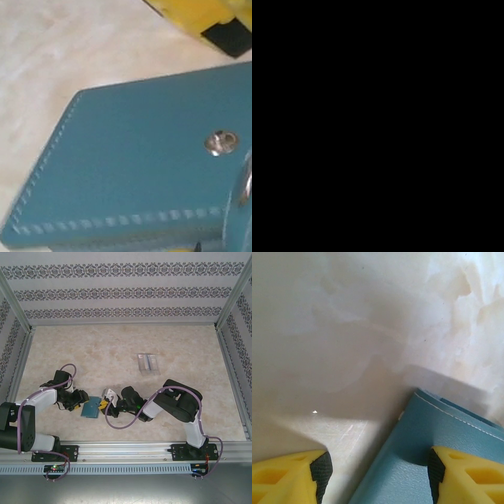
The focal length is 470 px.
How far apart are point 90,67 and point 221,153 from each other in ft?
0.314

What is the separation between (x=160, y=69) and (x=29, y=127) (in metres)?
0.054

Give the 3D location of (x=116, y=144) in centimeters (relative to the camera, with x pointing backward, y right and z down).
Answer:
(-13.4, -0.2, 0.5)

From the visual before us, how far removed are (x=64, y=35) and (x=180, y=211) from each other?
0.444ft

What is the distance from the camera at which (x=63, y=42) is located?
0.219m

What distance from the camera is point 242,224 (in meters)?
0.082

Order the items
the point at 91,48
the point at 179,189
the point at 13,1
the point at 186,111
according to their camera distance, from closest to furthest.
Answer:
the point at 179,189 < the point at 186,111 < the point at 91,48 < the point at 13,1

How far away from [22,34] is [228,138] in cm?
14.4

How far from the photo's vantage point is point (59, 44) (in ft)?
0.717

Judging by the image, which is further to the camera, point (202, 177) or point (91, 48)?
point (91, 48)

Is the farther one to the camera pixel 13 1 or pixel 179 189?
pixel 13 1

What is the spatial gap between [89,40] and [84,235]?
11.7 cm

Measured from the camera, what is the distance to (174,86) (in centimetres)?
14.7

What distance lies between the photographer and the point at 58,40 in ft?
0.725

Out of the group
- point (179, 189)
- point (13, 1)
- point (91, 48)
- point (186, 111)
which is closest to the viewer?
point (179, 189)

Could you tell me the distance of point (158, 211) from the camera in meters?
0.109

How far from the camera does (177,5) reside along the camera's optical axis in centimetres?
16.7

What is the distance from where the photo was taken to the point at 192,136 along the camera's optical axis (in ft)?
0.413

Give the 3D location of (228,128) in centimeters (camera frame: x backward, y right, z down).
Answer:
(-12.4, 2.7, 0.1)

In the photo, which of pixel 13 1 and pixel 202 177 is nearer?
pixel 202 177

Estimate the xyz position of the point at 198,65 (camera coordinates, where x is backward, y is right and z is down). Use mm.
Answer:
(-178, 28, -23)

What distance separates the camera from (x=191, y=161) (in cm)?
11.9

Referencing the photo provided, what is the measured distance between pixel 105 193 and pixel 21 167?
0.215 ft
